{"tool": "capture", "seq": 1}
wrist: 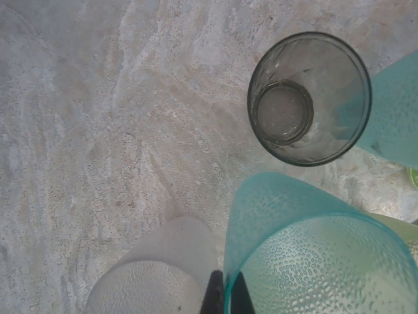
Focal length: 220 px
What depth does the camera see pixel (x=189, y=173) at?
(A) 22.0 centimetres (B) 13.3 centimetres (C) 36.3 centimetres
A
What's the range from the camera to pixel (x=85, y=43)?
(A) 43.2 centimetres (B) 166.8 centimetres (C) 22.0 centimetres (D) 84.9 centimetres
C
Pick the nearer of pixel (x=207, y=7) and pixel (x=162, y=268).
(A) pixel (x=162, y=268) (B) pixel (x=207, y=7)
A
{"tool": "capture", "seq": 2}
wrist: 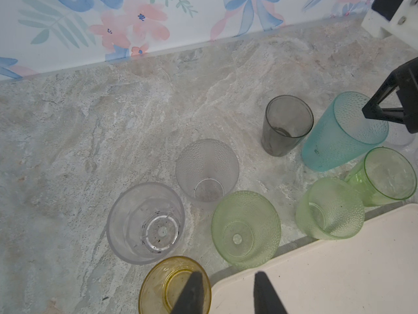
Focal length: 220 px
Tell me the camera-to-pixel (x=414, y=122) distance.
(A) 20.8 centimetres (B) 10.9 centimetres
A
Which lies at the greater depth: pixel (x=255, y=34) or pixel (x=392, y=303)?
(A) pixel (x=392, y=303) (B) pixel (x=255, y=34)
B
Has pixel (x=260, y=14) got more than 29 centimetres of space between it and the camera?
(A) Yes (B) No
A
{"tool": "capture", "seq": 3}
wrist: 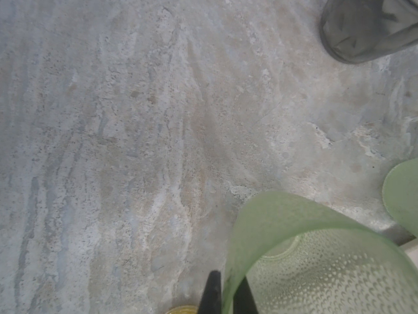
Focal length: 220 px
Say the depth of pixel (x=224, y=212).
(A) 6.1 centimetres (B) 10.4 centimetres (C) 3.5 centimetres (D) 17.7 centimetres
D
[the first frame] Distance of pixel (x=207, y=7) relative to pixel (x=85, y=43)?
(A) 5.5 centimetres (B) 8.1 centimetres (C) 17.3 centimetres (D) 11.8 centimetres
D
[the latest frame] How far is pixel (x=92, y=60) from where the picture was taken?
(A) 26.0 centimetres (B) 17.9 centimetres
B
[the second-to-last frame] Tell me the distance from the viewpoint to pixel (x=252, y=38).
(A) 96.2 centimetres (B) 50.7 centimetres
B
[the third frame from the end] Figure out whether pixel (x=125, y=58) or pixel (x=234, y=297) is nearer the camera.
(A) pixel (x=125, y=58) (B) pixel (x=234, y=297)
B
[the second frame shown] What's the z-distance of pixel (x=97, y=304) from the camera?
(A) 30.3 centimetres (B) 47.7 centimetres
A
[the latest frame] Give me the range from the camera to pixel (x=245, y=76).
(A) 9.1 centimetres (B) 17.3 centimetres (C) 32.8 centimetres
B
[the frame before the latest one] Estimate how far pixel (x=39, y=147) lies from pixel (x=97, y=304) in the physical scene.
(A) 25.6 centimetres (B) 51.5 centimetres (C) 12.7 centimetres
A
